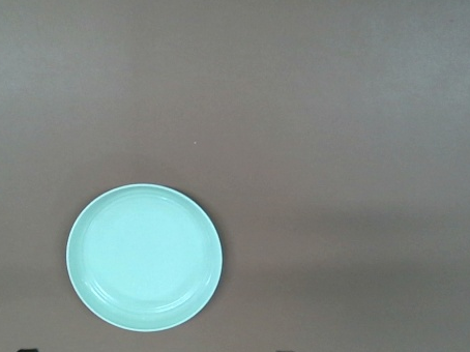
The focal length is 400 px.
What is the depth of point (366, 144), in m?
0.496
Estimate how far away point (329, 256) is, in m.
0.529
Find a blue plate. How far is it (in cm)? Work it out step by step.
Position in the image: (145, 248)
Endpoints: (66, 257), (222, 257)
Apparent size = 222 - 66 = 156 px
Physical size ~ 19.9 cm
Distance from the camera = focal length * physical size / apparent size = 400 * 19.9 / 156 = 51.0 cm
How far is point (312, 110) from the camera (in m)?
0.488
